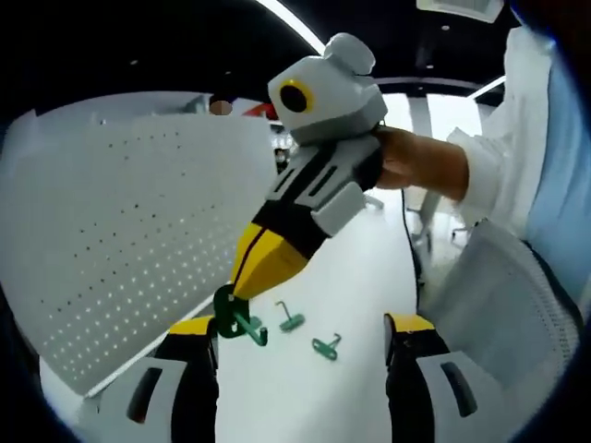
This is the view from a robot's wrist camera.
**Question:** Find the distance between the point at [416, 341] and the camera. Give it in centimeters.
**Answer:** About 7.1 centimeters.

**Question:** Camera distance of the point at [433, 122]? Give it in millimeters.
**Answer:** About 3594 millimeters.

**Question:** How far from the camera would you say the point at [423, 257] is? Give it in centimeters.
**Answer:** About 79.2 centimeters.

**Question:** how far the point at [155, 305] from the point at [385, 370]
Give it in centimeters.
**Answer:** About 35.9 centimeters.

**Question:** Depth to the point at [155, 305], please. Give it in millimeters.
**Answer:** About 247 millimeters.

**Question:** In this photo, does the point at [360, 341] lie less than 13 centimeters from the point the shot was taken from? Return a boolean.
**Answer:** False

